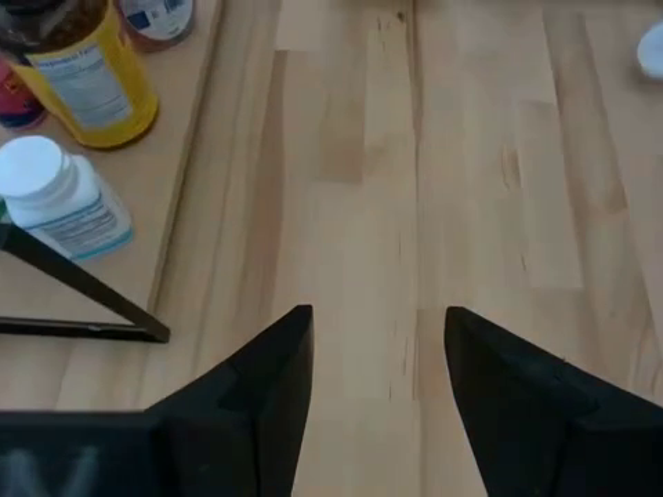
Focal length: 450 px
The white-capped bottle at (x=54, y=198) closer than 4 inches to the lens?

No.

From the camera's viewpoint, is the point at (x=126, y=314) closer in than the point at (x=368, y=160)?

Yes.

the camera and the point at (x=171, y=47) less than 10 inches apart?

No.

